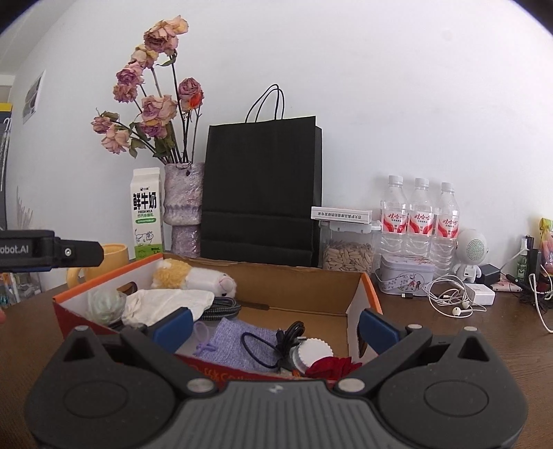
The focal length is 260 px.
**Question:** Depth of the tin at pixel (404, 278) minus depth of the lilac pouch at pixel (232, 340), in millimeters?
**Answer:** 222 mm

**Question:** Order the white cap at pixel (316, 352) and point (302, 47) by distance to the camera: which is closest?
**Answer:** the white cap at pixel (316, 352)

**Question:** Distance from camera: which is greater, point (141, 90) or point (238, 132)?
**Answer:** point (141, 90)

**Question:** which is nearer, the seed jar at pixel (347, 249) or point (200, 284)
**Answer:** point (200, 284)

